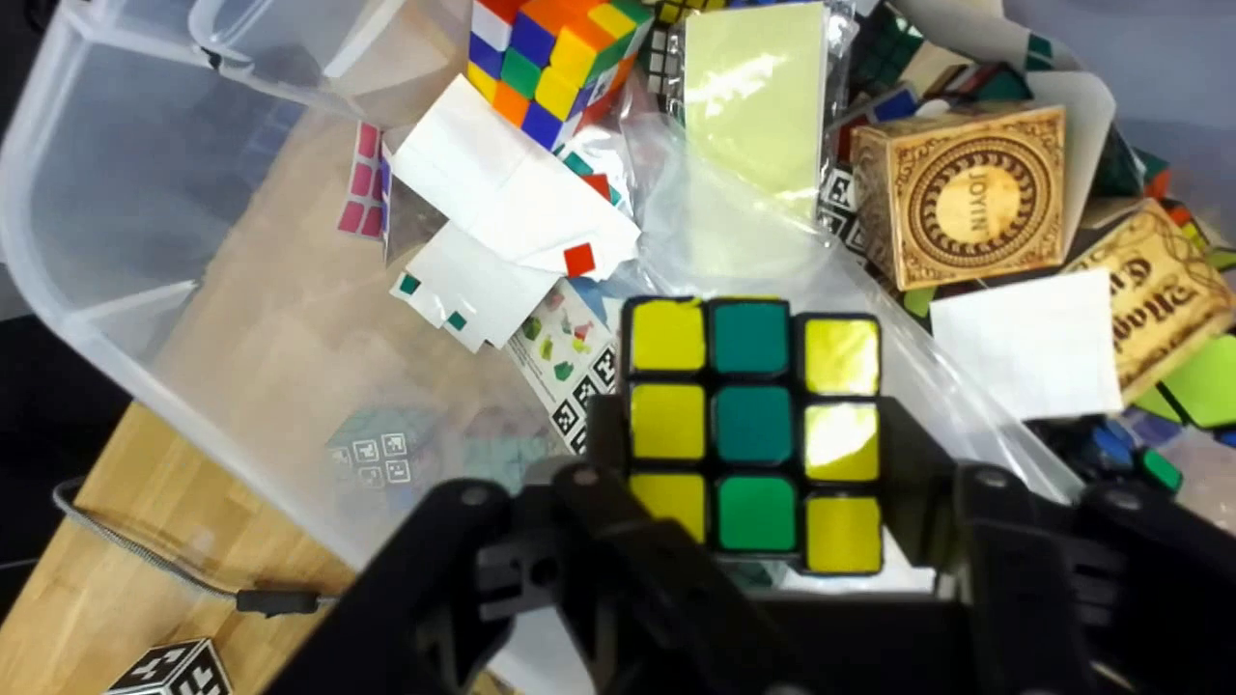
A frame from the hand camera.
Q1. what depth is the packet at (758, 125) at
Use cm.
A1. about 30.6 cm

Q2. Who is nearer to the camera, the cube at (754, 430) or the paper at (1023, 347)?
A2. the cube

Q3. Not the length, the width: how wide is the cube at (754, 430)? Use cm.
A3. about 5.1 cm

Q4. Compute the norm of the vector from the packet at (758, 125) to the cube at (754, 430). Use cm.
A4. about 20.2 cm

